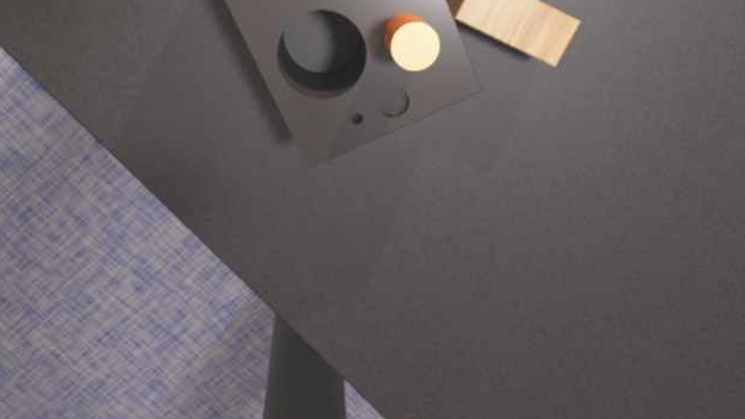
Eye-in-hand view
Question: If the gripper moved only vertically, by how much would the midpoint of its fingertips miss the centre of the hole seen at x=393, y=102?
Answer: around 4 cm

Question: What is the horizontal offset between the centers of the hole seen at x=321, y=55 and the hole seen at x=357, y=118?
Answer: around 4 cm

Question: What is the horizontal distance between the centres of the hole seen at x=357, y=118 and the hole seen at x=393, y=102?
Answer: around 2 cm

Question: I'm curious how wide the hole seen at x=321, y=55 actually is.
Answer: around 4 cm

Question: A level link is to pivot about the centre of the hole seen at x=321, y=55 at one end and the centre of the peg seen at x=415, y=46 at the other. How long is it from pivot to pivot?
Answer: around 4 cm

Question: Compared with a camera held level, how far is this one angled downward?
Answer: around 69 deg

